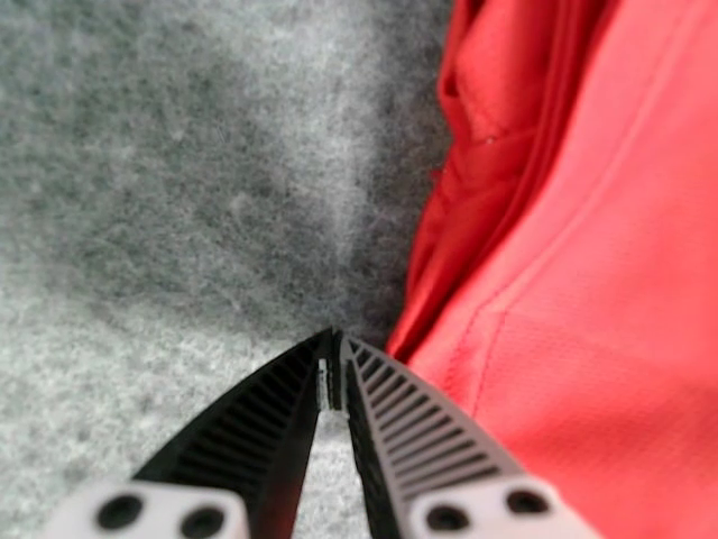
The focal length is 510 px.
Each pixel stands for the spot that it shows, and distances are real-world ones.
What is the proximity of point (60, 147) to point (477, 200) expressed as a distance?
90 mm

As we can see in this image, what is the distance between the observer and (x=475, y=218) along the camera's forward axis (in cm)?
11.3

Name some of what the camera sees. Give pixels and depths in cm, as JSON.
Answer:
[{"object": "red shirt", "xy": [561, 281], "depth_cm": 12.2}]

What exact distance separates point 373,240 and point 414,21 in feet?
0.15

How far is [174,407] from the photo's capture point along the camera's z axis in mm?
126

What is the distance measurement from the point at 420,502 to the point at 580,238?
0.245 ft

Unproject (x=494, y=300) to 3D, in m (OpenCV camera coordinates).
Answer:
(0.033, 0.008, 0.119)

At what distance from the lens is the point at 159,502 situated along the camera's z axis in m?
0.07

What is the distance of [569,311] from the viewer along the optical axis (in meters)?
0.12

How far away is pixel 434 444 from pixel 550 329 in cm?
5.3

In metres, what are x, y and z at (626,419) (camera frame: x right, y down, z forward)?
(0.072, 0.040, 0.134)

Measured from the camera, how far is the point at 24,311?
11.6cm

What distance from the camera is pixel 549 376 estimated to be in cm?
12.8

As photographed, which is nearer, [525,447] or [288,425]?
[288,425]

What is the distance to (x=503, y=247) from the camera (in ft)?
0.37

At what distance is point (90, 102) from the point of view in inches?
4.17
